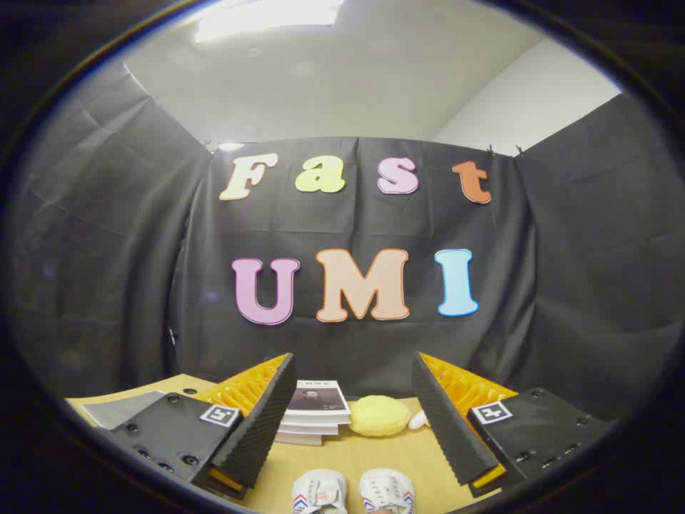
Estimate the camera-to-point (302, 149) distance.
It's 116.1 cm away.
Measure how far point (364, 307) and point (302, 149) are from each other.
It's about 99.9 cm.
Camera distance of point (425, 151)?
Its depth is about 112.8 cm.
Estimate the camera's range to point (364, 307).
90.8 cm from the camera.
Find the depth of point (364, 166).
That's 110.1 cm.
